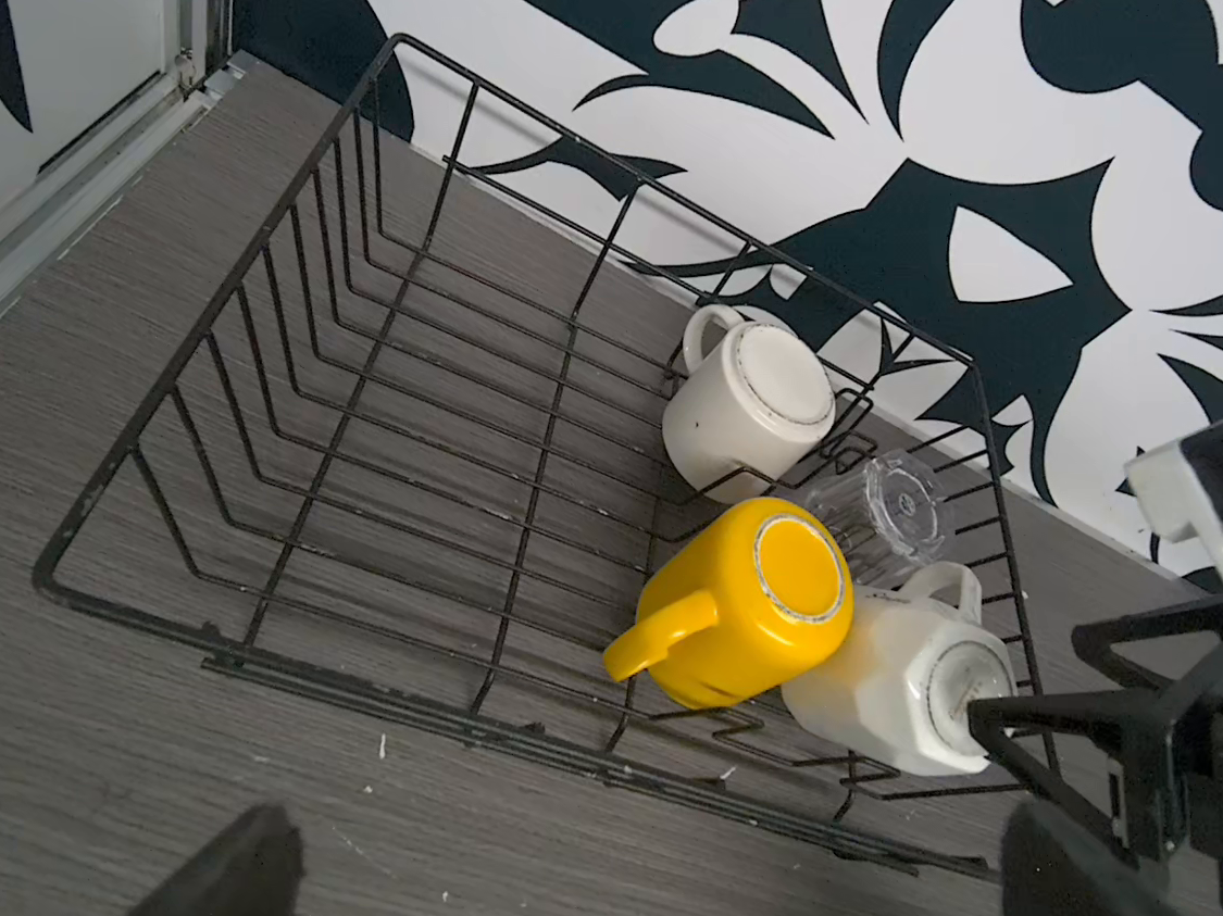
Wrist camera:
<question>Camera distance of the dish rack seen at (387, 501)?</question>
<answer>Roughly 0.392m.</answer>
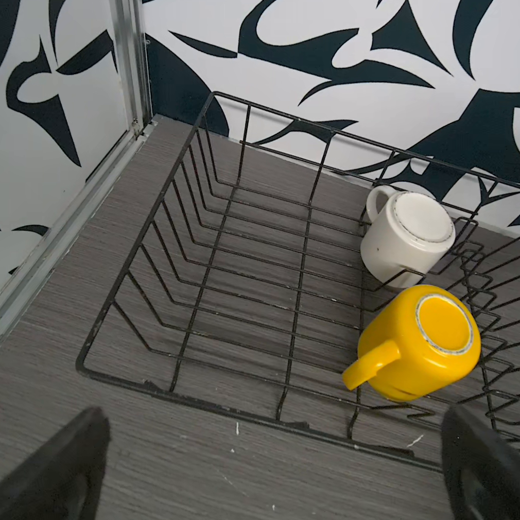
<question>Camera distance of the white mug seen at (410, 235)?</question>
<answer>Roughly 0.366m.</answer>
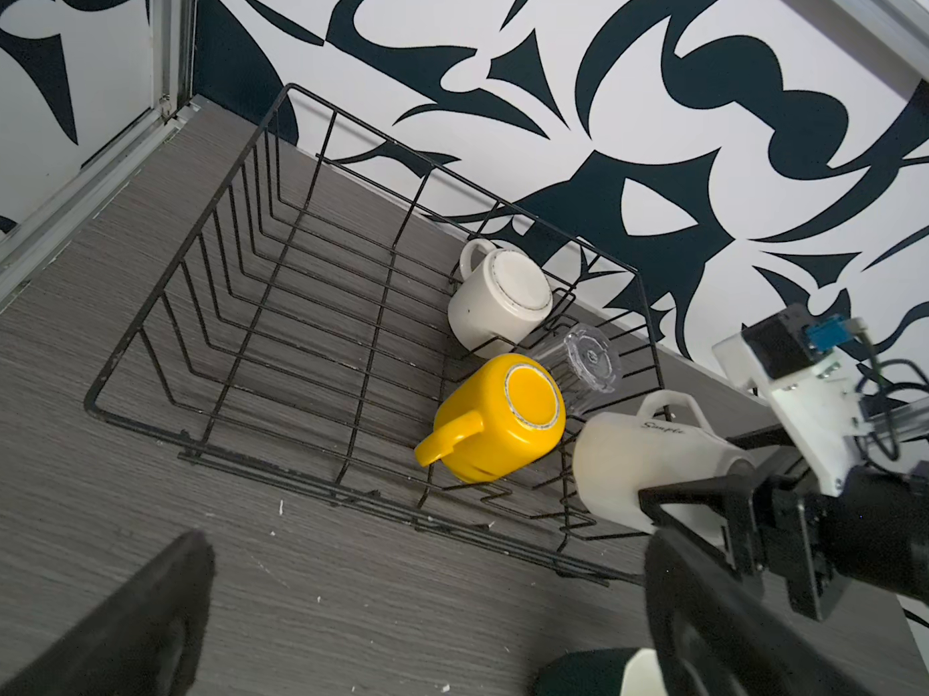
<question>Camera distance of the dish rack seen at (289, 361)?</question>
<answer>Roughly 0.405m.</answer>
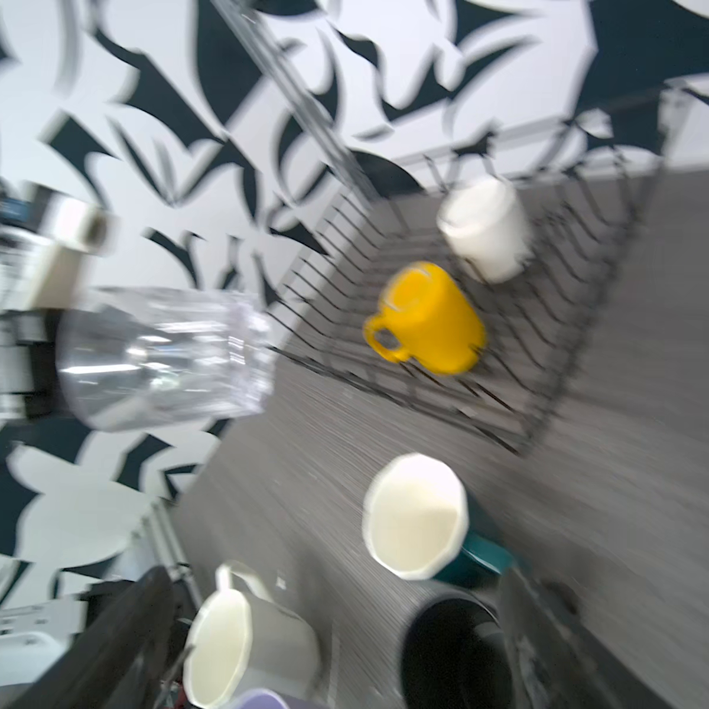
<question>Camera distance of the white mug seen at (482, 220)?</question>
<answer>Roughly 0.425m.</answer>
